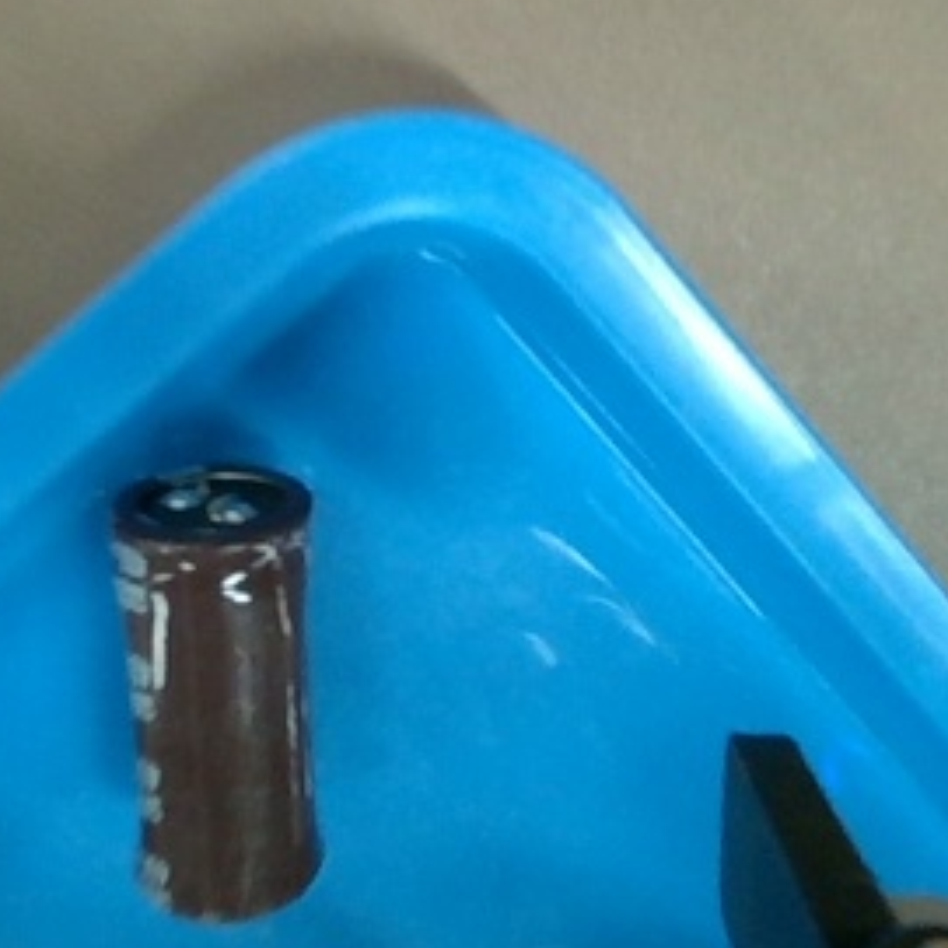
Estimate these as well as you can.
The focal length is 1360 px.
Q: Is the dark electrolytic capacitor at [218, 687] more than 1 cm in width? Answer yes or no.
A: Yes.
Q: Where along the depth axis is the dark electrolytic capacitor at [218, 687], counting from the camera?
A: 18.1 cm.
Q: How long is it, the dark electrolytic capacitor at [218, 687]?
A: 6.4 cm.
